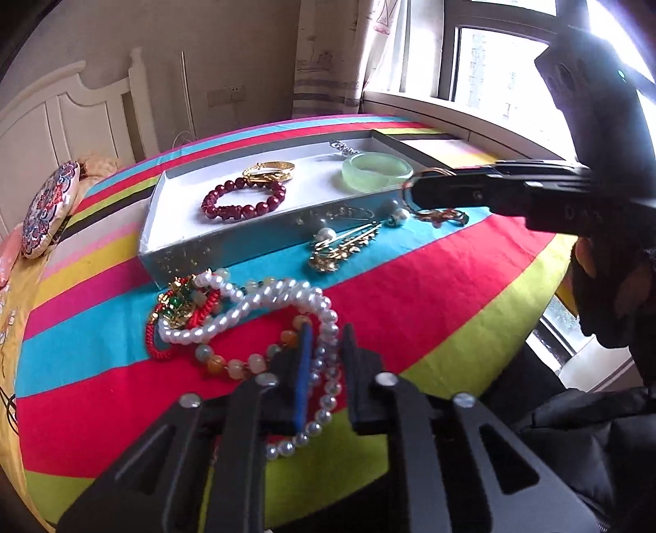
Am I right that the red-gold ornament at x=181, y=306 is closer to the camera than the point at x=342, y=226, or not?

yes

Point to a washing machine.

washing machine not visible

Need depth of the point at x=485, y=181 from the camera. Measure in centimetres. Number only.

10.0

